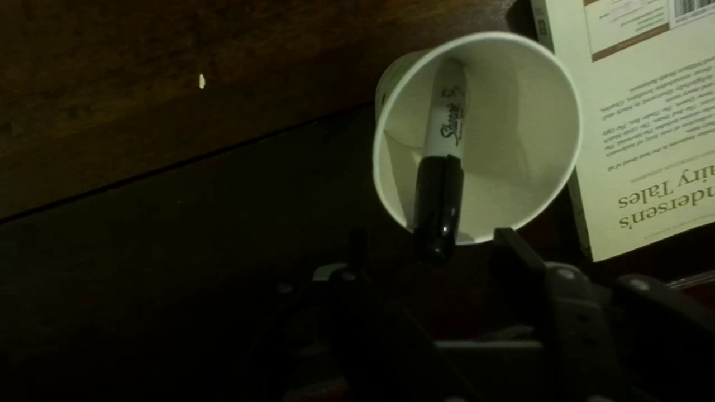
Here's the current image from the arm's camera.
the marker at 441,162 depth (cm): 18.8
real distance the cup at 517,139 to the marker at 441,162 (cm): 4.5
range to the cup at 517,139 (cm): 20.3
depth of point 238,138 (cm): 27.5
point 610,163 z-depth (cm): 27.9
real distance point 117,156 to point 91,187 (cm): 3.2
viewer distance to point 52,70 (cm): 25.3
